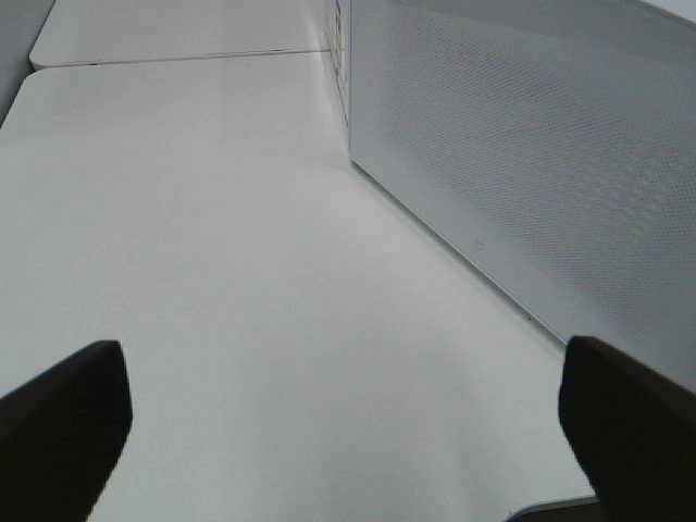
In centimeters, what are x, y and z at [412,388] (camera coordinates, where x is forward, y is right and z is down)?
(39.2, 4.9, 11.0)

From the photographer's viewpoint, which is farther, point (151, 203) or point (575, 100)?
point (151, 203)

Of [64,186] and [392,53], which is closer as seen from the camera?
[392,53]

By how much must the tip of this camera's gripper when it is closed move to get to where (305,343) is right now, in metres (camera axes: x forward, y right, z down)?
(0.296, -0.032, 0.050)

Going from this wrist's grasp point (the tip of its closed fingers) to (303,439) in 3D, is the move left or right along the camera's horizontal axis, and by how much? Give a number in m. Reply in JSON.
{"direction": "left", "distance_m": 0.028}

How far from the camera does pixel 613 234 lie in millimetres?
322

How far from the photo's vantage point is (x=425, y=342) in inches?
16.43

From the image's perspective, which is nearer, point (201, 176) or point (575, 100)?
point (575, 100)

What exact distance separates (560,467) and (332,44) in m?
0.513

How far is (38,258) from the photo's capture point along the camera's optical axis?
1.547 feet

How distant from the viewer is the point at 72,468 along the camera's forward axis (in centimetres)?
9.7

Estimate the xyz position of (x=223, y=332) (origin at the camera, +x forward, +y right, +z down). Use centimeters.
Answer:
(42.3, -9.6, 7.5)

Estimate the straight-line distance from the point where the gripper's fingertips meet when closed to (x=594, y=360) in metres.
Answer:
0.052

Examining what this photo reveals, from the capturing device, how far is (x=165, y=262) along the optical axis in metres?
0.468

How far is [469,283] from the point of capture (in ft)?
1.489

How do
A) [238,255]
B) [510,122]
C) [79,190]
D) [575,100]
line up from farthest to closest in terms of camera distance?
[79,190] → [238,255] → [510,122] → [575,100]

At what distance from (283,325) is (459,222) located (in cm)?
16.7

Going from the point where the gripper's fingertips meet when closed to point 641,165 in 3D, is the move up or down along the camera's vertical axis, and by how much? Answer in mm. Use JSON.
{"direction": "up", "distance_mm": 70}

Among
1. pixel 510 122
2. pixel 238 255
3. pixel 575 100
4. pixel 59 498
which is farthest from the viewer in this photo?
pixel 238 255

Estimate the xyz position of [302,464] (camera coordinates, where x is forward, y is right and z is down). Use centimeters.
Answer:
(35.6, -2.8, 15.0)

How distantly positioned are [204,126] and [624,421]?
1.832 ft

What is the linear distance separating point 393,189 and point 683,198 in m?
0.263

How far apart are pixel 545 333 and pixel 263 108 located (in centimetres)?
38.7

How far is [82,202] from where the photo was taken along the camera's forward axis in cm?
51.6

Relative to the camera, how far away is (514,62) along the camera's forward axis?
12.79 inches

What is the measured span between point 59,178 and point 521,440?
480 mm

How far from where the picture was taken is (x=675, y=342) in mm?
321
